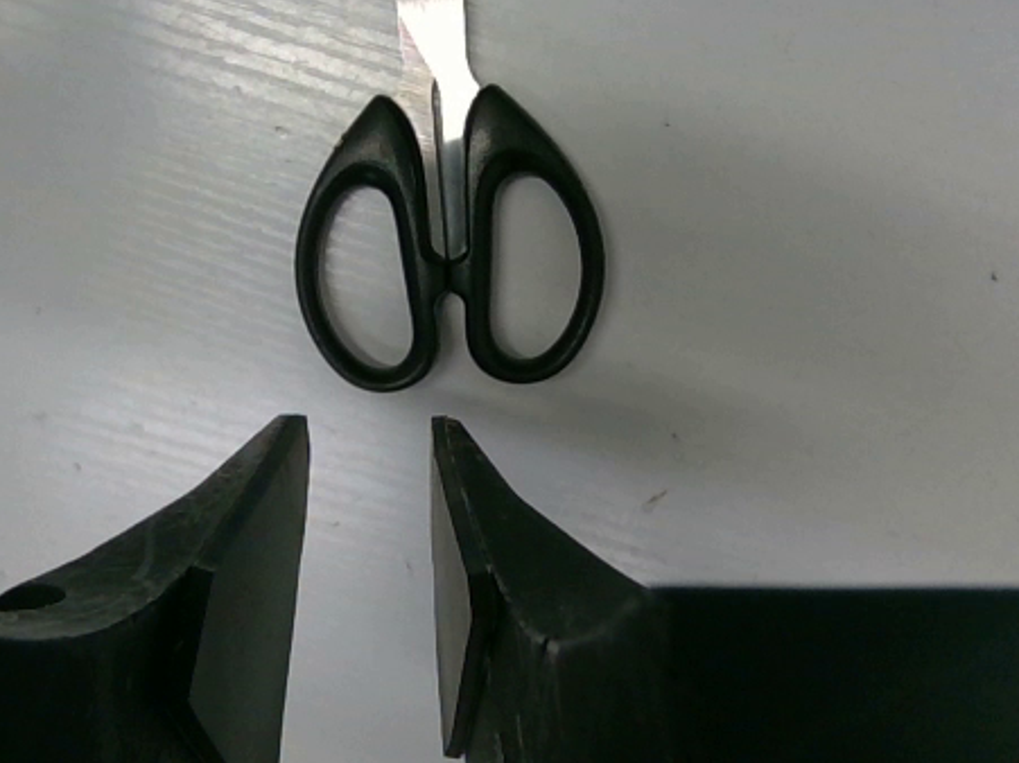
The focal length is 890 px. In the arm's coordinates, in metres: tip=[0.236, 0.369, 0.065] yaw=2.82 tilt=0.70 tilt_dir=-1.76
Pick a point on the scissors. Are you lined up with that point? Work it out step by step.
Scissors: at (493, 143)
Where the gripper would land if lowered vertically: (399, 377)
Offset right in the picture ≈ 0.020 m
Offset up in the picture ≈ 0.050 m
Picture right, in the arm's axes = (cos(yaw), sin(yaw)) = (cos(2.82), sin(2.82)) = (-0.949, 0.316)
Picture up, in the arm's axes = (-sin(yaw), cos(yaw)) = (-0.316, -0.949)
Move = offset right * picture right + offset up * picture up = 0.020 * (-0.949, 0.316) + 0.050 * (-0.316, -0.949) = (-0.035, -0.041) m
Goal = tip + move = (0.236, 0.369) + (-0.035, -0.041) = (0.201, 0.328) m
Length of the move = sqrt((-0.035)^2 + (-0.041)^2) = 0.054 m
Lined up (within 0.02 m)? 0.054 >= 0.02, so no
